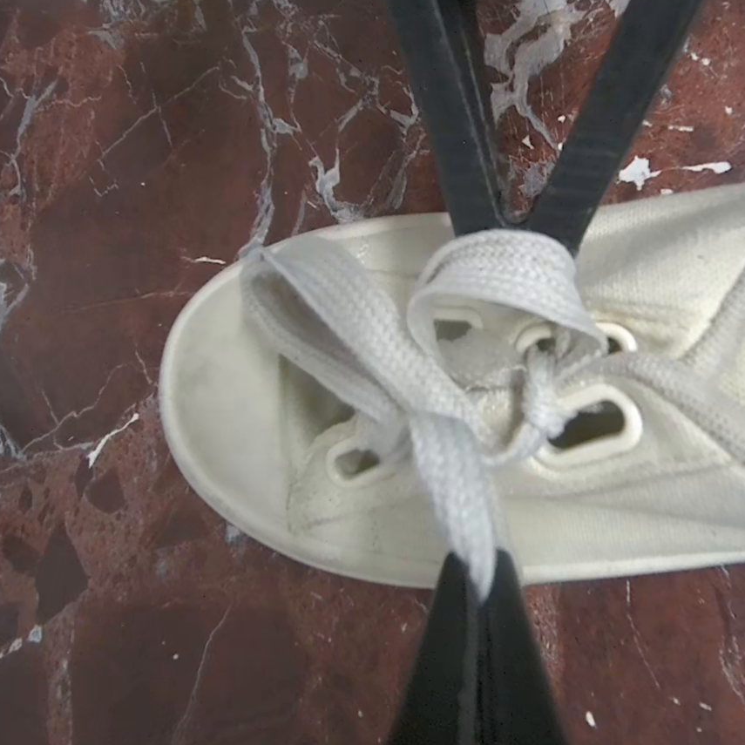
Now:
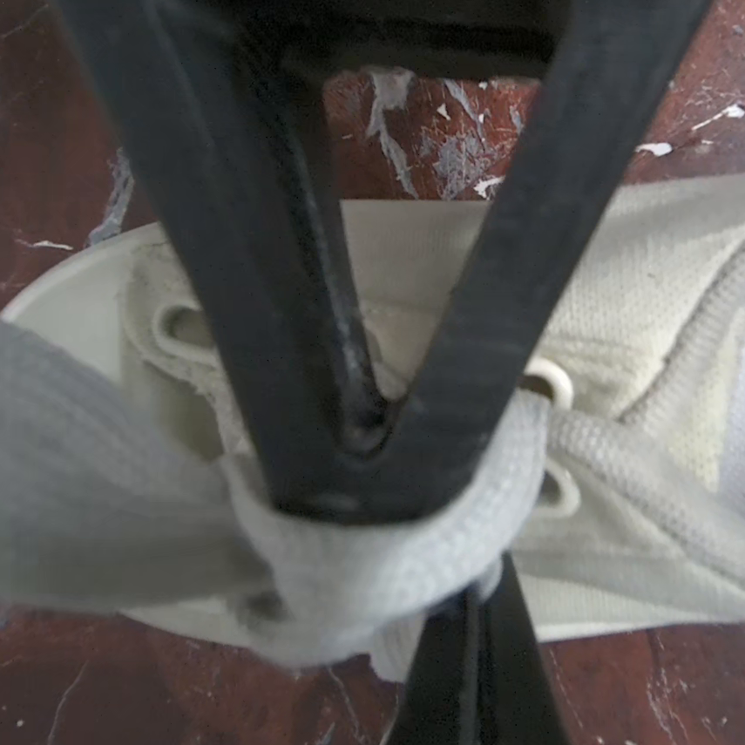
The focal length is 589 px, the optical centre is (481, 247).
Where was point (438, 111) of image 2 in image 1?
[523, 141]
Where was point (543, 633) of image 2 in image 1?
[616, 570]
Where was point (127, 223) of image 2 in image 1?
[268, 240]
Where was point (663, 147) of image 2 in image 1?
[723, 165]
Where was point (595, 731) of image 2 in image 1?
[671, 692]
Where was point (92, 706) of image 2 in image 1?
[234, 645]
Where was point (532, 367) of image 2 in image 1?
[606, 320]
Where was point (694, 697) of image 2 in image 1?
out of view
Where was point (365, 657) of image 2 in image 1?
hidden
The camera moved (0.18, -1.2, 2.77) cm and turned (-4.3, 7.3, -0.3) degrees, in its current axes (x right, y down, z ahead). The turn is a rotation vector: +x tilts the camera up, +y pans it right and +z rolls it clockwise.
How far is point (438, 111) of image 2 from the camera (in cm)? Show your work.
In image 1: (523, 141)
Lens distortion: small, but non-square pixels can throw off triangulation
Estimated depth ~ 17.5 cm
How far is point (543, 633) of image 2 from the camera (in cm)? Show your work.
In image 1: (616, 570)
Lens distortion: small, but non-square pixels can throw off triangulation
Estimated depth ~ 11.4 cm
